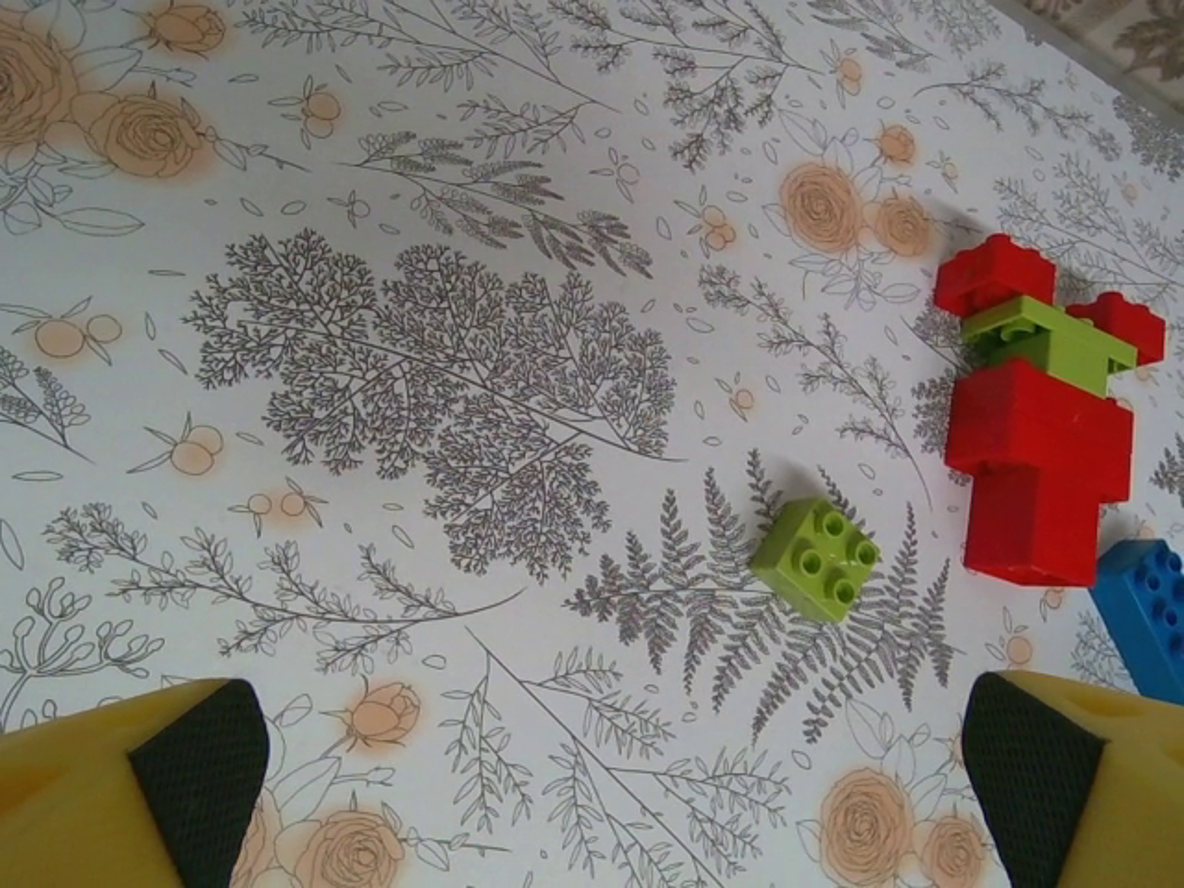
The lime-green square brick at 816,559 has a width of 0.036 m.
